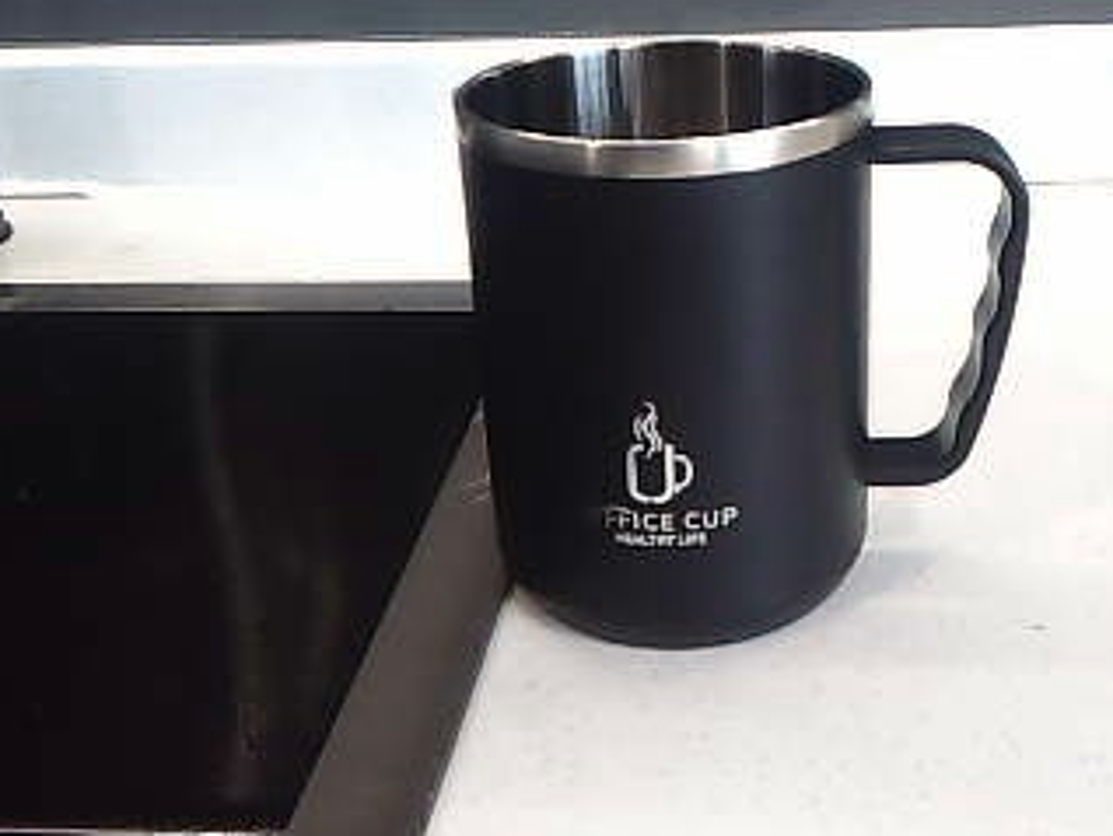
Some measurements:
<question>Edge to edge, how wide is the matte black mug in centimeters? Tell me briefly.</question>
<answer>It's about 11.0 cm across.</answer>
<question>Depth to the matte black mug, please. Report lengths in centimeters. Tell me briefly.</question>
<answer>Estimated at 28.6 cm.</answer>
